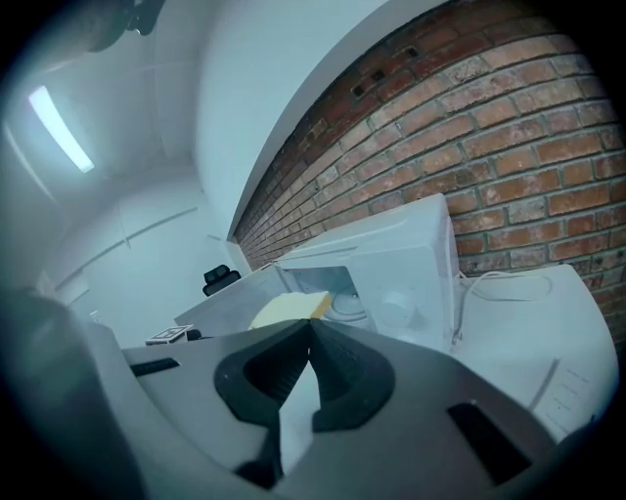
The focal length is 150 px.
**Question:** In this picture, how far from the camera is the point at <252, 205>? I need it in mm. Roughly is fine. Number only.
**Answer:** 1132

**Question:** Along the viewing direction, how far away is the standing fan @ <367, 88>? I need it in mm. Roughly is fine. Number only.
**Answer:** not visible

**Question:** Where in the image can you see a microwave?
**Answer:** <391, 258>

